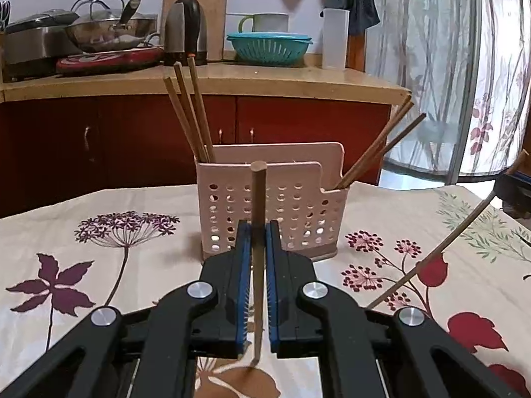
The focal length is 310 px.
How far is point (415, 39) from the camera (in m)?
1.335
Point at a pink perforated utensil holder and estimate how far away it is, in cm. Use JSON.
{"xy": [304, 173], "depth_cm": 33.7}
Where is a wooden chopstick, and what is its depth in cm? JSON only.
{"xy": [202, 122], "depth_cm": 30.1}
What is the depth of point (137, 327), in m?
0.066
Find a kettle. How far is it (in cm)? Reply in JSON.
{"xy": [185, 24], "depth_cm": 89.0}
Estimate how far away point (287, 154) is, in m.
0.392
